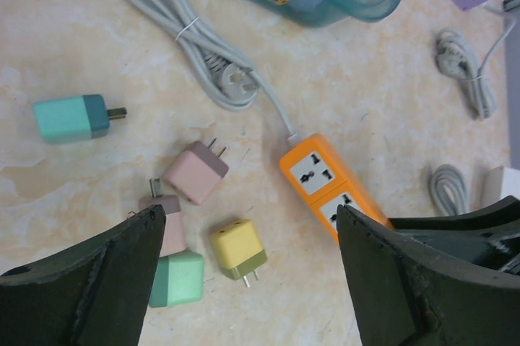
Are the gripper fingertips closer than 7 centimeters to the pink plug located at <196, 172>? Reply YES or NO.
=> NO.
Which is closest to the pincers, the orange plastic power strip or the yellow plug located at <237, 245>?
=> The yellow plug.
